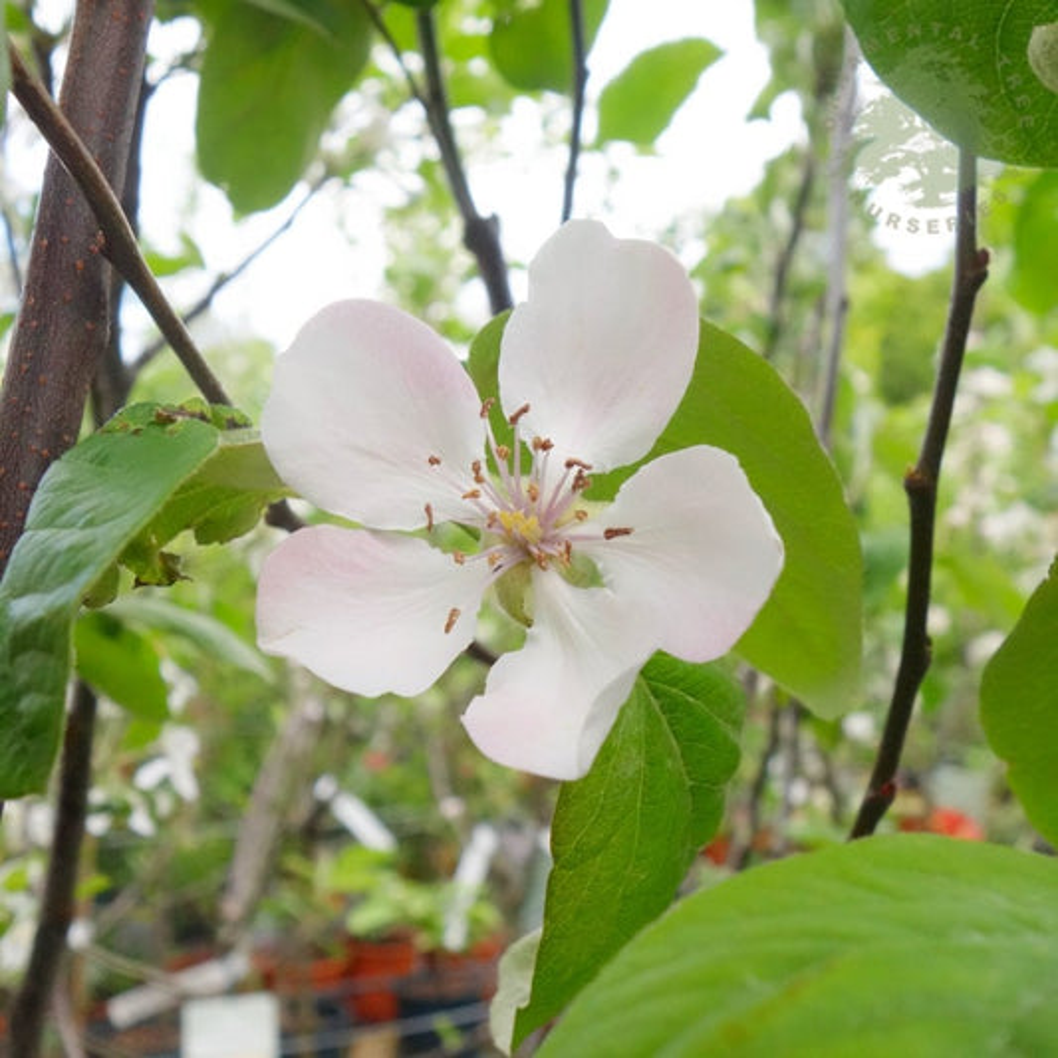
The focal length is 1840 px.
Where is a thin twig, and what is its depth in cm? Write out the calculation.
Position in the image: (927, 503)
Edges: (862, 836), (975, 163)
Span in the image = sqrt((975 - 862)**2 + (836 - 163)**2) = 682 px
Actual span ~ 7.9 cm
Distance from the camera = focal length * actual span / span in the image = 1840 * 7.9 / 682 = 21.3 cm
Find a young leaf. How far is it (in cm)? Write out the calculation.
Position in the image: (634, 824)
Edges: (523, 1039), (713, 665)
Span in the image = sqrt((713 - 523)**2 + (1039 - 665)**2) = 419 px
Actual span ~ 4.4 cm
Distance from the camera = focal length * actual span / span in the image = 1840 * 4.4 / 419 = 19.3 cm
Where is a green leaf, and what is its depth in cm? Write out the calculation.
Position in the image: (785, 487)
Edges: (503, 316), (856, 693)
Span in the image = sqrt((856 - 503)**2 + (693 - 316)**2) = 516 px
Actual span ~ 5.6 cm
Distance from the camera = focal length * actual span / span in the image = 1840 * 5.6 / 516 = 20.0 cm
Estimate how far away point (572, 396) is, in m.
0.190
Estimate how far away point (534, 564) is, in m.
0.200
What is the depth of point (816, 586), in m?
0.206
